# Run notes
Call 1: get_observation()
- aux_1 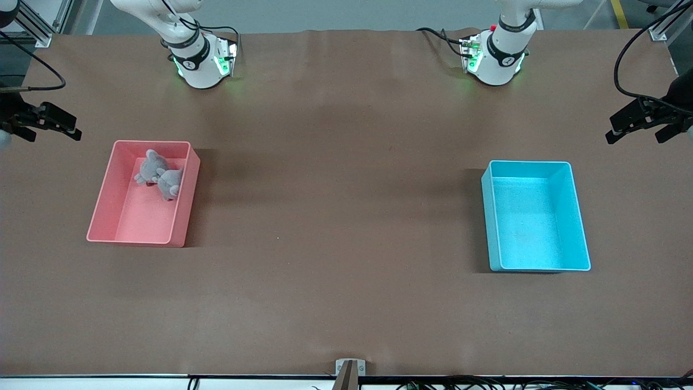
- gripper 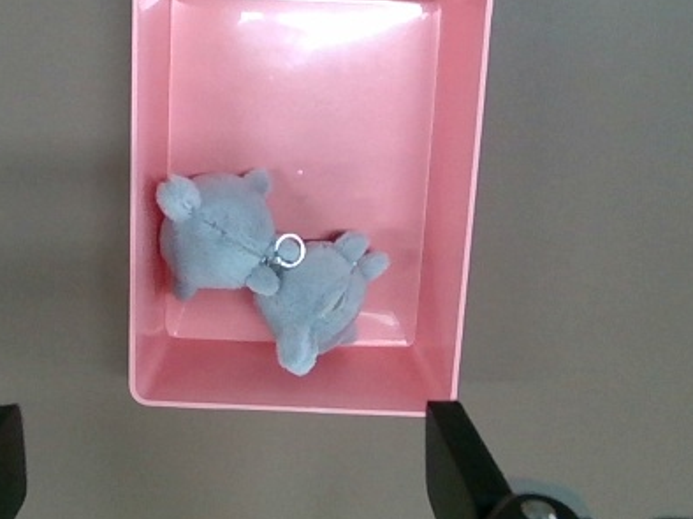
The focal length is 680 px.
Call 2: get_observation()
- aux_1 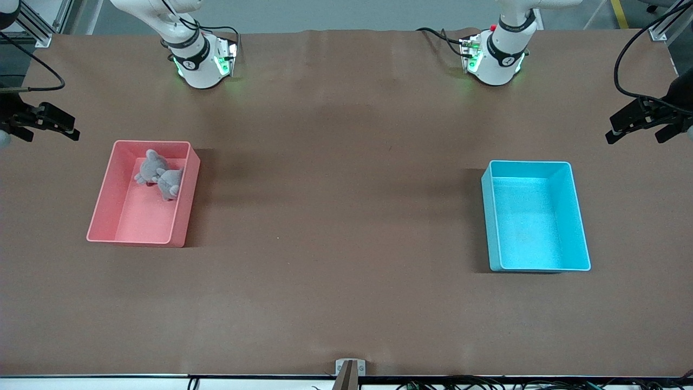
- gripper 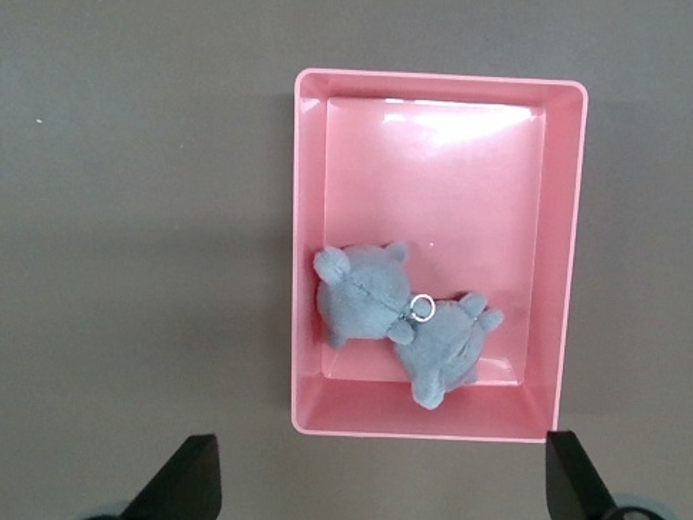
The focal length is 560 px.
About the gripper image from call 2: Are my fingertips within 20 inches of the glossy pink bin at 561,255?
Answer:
yes
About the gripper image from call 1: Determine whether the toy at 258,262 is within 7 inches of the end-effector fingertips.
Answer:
no
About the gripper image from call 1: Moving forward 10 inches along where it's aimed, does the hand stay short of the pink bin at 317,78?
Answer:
yes
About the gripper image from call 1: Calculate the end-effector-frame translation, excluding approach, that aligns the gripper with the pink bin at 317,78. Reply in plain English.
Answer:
Translate 2.1 inches to the right and 3.4 inches up.
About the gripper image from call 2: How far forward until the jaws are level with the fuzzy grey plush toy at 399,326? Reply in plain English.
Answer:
14.0 inches or so.
